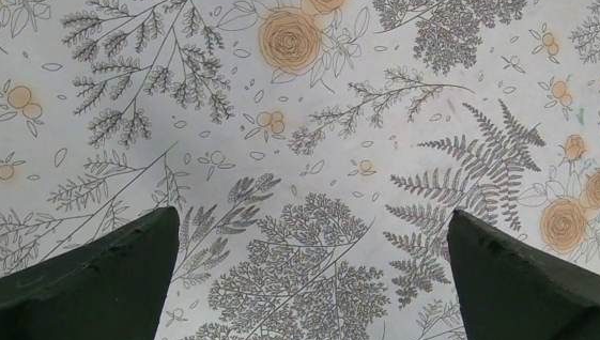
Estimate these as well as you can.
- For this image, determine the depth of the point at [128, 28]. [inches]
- roughly 10.5 inches
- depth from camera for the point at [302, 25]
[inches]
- roughly 11.3 inches
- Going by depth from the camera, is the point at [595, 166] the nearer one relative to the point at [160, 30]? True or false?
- false
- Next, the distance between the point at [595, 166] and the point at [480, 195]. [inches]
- roughly 3.8 inches
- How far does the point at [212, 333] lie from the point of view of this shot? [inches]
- roughly 11.3 inches
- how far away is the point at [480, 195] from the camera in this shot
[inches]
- roughly 12.4 inches
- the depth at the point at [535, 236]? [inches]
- roughly 12.8 inches
